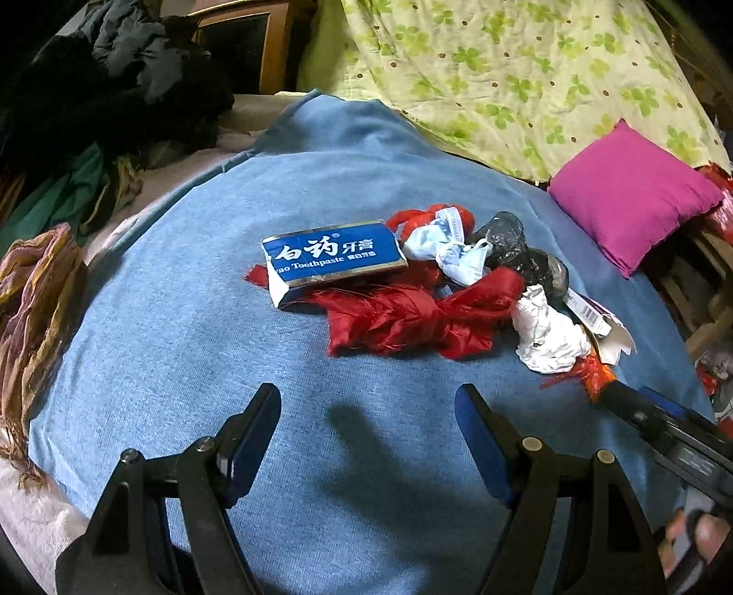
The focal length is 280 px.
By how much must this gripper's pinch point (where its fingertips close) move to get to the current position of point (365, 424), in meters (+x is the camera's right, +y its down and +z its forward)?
(0.001, 0.026, 0.017)

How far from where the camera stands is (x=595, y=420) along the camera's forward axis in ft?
0.52

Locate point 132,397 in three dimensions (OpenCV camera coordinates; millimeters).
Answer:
(-148, 52, 127)

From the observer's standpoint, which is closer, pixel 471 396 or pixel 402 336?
pixel 471 396

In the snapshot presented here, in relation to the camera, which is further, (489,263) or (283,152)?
(283,152)

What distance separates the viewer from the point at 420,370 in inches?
6.87

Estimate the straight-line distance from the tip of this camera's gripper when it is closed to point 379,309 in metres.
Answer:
0.05

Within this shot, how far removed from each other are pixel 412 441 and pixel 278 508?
0.268 feet

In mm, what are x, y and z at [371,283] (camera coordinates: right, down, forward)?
(4, -19, 171)

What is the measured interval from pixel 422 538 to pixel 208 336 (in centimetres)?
17.6

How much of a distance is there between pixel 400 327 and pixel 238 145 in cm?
49.9

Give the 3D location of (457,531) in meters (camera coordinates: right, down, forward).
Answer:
(0.050, 0.116, 0.112)

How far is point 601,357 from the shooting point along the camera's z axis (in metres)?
0.16

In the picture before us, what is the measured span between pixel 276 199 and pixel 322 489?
0.28 m

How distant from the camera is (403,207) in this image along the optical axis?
0.32 m

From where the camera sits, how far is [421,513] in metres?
0.12

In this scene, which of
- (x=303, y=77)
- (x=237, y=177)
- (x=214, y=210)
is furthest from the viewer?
(x=303, y=77)

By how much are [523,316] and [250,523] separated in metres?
0.20

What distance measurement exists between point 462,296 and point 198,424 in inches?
6.62

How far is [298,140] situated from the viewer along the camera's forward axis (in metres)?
0.45

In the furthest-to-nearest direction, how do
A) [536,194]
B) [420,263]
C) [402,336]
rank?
[536,194] > [420,263] > [402,336]

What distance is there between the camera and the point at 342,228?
0.19m

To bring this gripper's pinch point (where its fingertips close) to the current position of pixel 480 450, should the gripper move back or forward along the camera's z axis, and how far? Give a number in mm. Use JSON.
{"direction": "back", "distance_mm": 49}

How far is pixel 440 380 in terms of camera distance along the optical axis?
17.2 cm

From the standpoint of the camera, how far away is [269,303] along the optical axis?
18.8 centimetres

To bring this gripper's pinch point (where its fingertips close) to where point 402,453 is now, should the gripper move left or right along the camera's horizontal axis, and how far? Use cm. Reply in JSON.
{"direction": "right", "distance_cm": 2.1}

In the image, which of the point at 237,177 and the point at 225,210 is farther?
the point at 237,177
